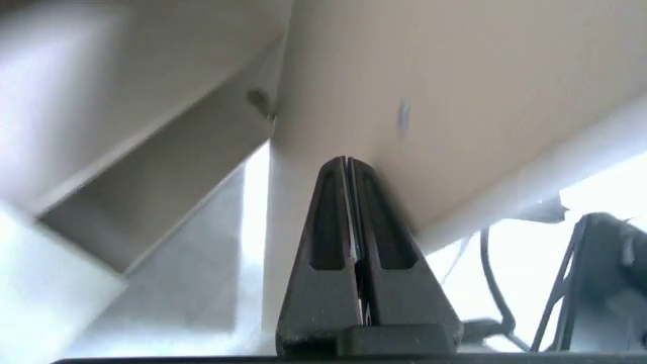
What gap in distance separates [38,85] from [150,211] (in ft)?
0.929

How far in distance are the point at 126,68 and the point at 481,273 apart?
0.879m

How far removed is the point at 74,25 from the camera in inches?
13.70

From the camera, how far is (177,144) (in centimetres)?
60.7

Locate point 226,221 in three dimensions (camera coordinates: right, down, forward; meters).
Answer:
(-0.207, 0.079, 0.722)

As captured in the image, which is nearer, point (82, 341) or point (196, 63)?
point (196, 63)

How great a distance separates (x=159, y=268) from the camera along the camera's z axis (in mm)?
643

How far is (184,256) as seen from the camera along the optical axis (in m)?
0.668

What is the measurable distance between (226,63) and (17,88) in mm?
206

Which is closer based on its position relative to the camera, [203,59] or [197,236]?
[203,59]

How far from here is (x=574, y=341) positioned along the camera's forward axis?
1.231 feet

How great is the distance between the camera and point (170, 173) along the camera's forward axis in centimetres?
59.1

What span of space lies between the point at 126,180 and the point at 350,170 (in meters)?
0.558

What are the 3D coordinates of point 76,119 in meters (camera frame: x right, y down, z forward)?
(-0.233, -0.063, 0.310)

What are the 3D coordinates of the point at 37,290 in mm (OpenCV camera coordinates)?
(-315, 117, 363)

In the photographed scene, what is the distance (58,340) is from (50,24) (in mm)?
435

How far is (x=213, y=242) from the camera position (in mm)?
698

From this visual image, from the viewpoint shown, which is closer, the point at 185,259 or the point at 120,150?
the point at 120,150

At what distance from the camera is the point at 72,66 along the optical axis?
32.9 centimetres

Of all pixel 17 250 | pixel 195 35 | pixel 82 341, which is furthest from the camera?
pixel 82 341

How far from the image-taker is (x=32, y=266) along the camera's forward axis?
330 millimetres

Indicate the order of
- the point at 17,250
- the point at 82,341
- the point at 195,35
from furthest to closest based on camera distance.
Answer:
the point at 82,341 → the point at 195,35 → the point at 17,250

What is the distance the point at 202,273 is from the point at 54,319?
26.1cm
